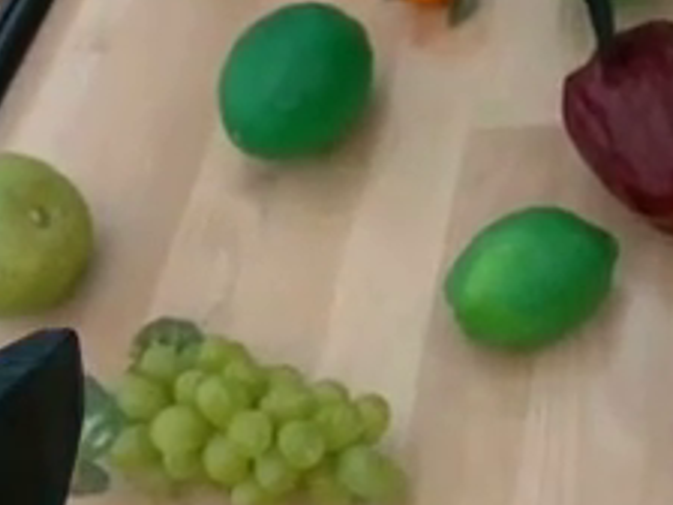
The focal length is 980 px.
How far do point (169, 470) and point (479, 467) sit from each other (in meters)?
0.120

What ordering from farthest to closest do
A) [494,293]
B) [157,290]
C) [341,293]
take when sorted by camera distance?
1. [157,290]
2. [341,293]
3. [494,293]

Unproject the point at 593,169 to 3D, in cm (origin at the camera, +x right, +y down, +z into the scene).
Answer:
(10.7, -3.5, 40.5)

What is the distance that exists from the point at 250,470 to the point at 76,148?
25.6 cm

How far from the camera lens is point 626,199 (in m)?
0.389

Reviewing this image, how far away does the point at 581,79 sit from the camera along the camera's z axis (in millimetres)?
398

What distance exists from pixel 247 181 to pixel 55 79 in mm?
171

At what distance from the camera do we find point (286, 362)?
43.2 cm

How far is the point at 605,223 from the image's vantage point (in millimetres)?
417

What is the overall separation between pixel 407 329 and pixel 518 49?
15.9 cm

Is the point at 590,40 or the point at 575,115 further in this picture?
the point at 590,40

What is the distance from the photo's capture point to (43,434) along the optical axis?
0.318ft

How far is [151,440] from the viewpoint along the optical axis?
0.384 meters

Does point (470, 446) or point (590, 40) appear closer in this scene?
point (470, 446)

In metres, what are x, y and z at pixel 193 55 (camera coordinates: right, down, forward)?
(-0.083, -0.114, 0.560)

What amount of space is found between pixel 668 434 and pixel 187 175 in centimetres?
27.2

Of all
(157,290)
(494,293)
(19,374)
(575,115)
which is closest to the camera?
(19,374)

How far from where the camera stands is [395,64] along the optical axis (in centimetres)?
50.5

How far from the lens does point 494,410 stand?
0.389 meters

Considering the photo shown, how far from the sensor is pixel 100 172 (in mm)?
533

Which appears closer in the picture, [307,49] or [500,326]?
[500,326]

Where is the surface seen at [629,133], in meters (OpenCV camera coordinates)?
(0.115, -0.047, 0.379)

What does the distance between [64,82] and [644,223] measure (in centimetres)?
35.3
